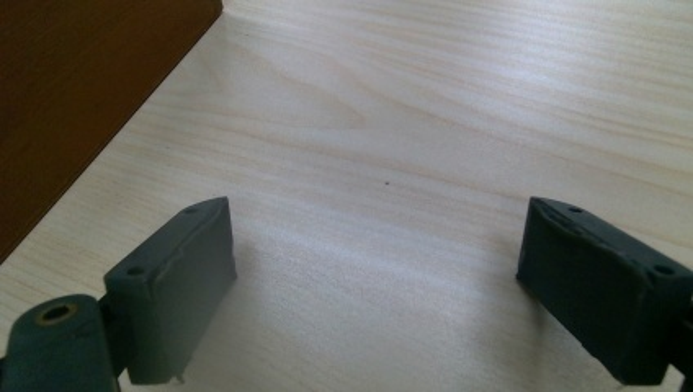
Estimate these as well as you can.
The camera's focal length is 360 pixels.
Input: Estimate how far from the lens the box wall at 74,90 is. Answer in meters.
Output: 0.114
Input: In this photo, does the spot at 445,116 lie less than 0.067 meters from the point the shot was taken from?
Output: no
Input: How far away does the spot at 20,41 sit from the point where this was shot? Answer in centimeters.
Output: 9.9
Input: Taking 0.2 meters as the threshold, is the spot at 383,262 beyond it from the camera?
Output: no
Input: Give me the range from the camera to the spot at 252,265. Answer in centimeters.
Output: 10.4
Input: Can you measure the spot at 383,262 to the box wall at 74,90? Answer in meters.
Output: 0.113
